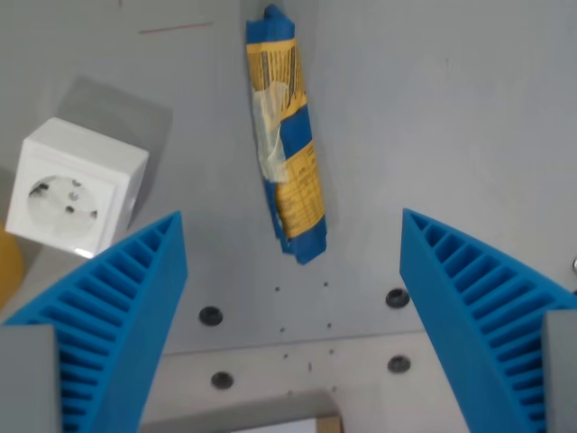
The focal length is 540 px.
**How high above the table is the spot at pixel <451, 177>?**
~0.0 centimetres

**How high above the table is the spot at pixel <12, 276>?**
~1.7 centimetres

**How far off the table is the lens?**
~34.7 centimetres

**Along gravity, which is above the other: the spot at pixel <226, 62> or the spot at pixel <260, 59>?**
the spot at pixel <260, 59>

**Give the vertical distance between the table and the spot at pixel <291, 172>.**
~3.2 centimetres

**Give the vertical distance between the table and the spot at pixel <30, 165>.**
~4.8 centimetres

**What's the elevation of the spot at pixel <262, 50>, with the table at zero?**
~3.4 centimetres

